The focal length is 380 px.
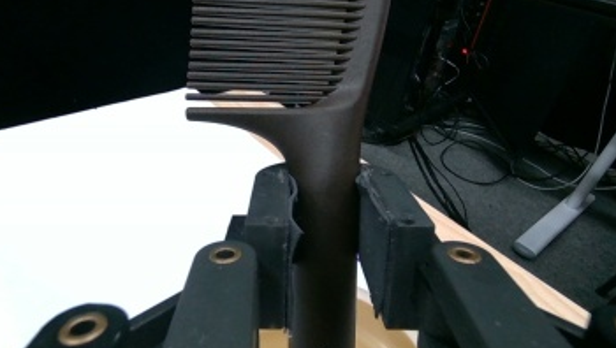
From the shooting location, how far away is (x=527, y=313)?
0.184 ft

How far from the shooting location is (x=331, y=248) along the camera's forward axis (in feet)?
0.290

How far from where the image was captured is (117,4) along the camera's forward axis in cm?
41.9

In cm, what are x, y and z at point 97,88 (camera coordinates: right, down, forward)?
(-24.7, -10.0, 43.7)

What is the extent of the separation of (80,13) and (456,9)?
1490mm

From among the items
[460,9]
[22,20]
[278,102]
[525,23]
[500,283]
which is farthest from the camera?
[460,9]

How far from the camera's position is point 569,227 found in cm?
134.4

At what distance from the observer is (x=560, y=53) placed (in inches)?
50.78

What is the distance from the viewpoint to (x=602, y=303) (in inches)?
43.40

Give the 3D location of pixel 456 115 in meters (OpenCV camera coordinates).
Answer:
(0.717, -0.286, 1.880)

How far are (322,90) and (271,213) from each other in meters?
0.029

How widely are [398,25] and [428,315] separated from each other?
1496mm

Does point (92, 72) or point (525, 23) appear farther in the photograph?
point (525, 23)

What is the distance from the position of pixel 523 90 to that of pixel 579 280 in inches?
26.97

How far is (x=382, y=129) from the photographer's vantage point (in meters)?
1.607

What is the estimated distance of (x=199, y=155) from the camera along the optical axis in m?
0.376

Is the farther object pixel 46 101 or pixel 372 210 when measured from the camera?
pixel 46 101

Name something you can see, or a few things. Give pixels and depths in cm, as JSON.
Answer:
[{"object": "dark brown comb", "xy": [307, 60], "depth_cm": 8.2}]
